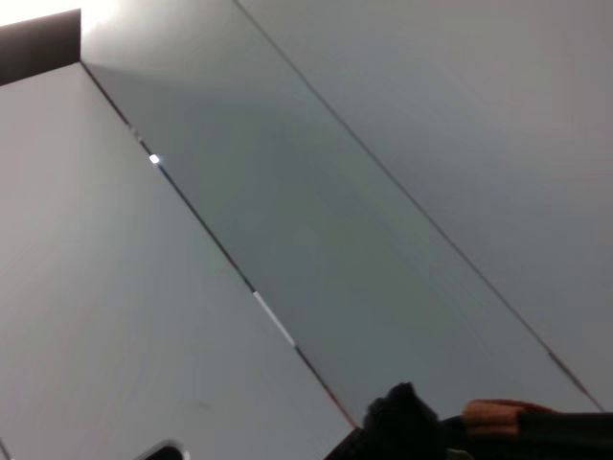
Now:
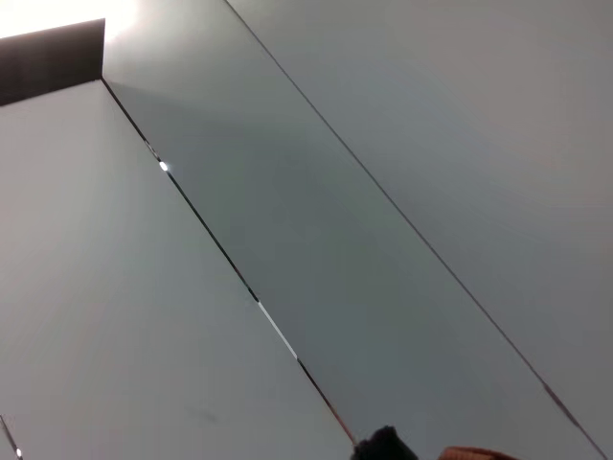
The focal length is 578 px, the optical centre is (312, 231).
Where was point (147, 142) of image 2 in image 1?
[131, 126]
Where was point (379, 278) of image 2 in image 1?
[377, 256]
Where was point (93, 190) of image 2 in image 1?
[75, 177]
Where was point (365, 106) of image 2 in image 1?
[358, 74]
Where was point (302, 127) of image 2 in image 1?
[292, 101]
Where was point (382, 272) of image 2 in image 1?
[380, 250]
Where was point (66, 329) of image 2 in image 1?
[52, 321]
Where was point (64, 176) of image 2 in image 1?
[45, 164]
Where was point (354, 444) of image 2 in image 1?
[355, 429]
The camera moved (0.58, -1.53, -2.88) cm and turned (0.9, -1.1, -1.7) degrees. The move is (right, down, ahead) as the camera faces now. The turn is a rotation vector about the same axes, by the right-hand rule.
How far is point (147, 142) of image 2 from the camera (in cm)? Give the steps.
Match in image 1: (131, 126)
Lens distortion: small
With the camera's turn undone = (131, 126) rotated by (-0.9, 1.1, 1.7) degrees = (147, 131)
Disparity in y = 131 - 142 = -11 px
Pixels from centre = 131 - 231 = -100 px
Depth = (focal length * move down - pixels from centre * move ahead) / disparity = (578 * (-1.53) - (-100) * (-2.88)) / (-11) = (-884.34 - 288) / (-11) = -1172.34 / (-11) = 106.6 cm
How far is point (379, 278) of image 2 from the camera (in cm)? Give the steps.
Match in image 1: (377, 256)
Lens distortion: small
With the camera's turn undone = (377, 256) rotated by (-0.9, 1.1, 1.7) degrees = (387, 267)
Disparity in y = 267 - 278 = -11 px
Pixels from centre = 267 - 231 = 36 px
Depth = (focal length * move down - pixels from centre * move ahead) / disparity = (578 * (-1.53) - 36 * (-2.88)) / (-11) = (-884.34 - (-103.68)) / (-11) = -780.66 / (-11) = 71.0 cm
